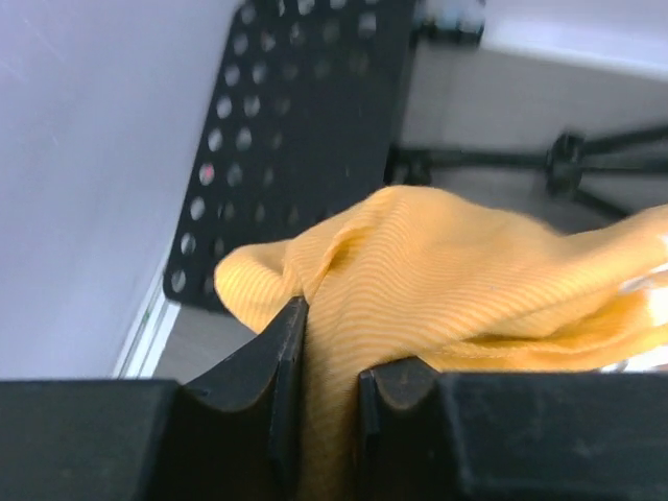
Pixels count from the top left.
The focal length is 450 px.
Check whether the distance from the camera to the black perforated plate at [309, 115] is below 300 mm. No.
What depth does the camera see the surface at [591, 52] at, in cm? The camera is 48.2 cm from the surface at [591, 52].
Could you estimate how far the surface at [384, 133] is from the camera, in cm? That's 43.2 cm.
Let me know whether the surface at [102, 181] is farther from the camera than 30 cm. Yes.
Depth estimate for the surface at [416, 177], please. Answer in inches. It's about 17.9 in away.
